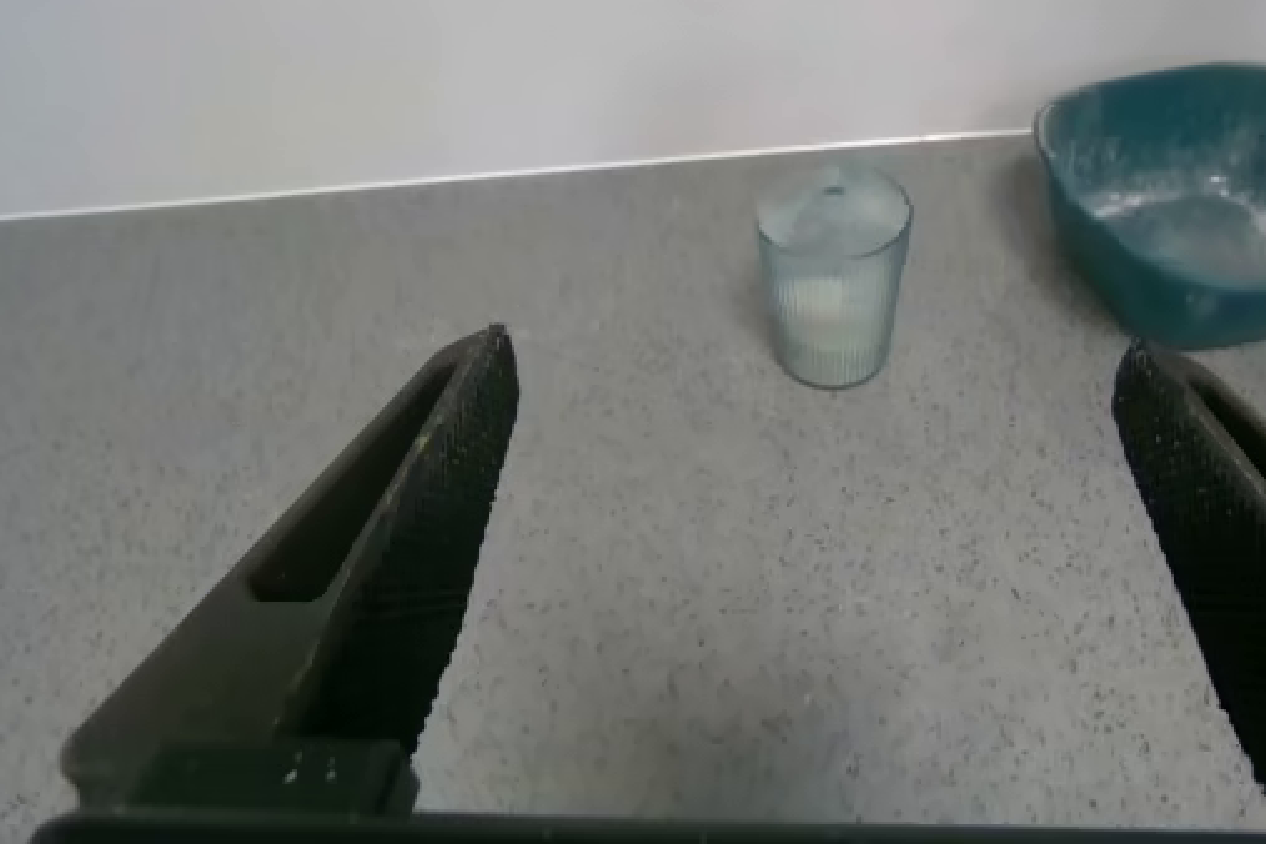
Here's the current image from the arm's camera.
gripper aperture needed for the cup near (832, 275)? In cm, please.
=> 7.3
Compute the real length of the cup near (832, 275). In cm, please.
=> 12.8
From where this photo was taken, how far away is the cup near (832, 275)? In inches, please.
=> 16.2
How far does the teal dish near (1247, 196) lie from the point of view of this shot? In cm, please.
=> 55.7
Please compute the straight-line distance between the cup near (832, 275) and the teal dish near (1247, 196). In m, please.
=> 0.346
